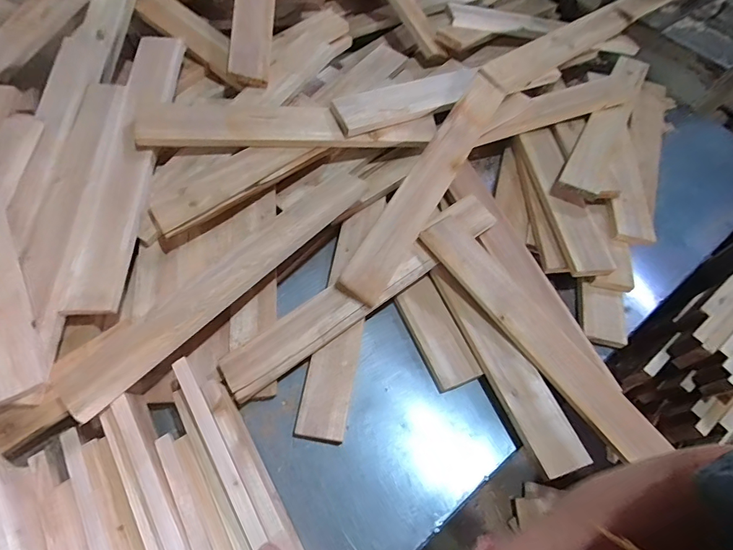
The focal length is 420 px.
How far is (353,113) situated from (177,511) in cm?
64.7

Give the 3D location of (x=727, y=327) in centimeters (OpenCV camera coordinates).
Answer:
(63.3, 9.2, 73.0)

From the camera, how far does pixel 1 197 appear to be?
1.969ft

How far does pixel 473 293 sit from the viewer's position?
0.666 metres

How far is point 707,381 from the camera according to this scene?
0.728m

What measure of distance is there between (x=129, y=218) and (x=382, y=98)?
46.8 cm

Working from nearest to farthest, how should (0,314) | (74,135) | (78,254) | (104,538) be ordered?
(104,538)
(0,314)
(78,254)
(74,135)

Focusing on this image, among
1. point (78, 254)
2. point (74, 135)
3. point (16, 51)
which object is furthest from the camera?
point (16, 51)

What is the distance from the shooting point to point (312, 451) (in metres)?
0.584

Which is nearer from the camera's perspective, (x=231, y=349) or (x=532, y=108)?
(x=231, y=349)

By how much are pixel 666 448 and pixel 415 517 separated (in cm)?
36.8

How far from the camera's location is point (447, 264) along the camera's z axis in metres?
0.677

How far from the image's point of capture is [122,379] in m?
0.511

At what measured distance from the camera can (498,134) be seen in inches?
31.38

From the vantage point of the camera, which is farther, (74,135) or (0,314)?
(74,135)

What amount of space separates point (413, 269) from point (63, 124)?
1.998 feet

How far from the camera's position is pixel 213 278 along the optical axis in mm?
586

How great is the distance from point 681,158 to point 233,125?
3.151 feet

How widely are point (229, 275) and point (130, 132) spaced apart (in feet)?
0.972

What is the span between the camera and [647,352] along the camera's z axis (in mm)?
1038

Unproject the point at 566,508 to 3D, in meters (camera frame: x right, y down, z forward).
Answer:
(0.184, 0.214, 0.382)

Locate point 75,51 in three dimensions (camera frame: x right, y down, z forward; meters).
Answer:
(-0.523, -0.401, 0.747)

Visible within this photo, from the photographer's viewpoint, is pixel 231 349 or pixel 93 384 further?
pixel 231 349
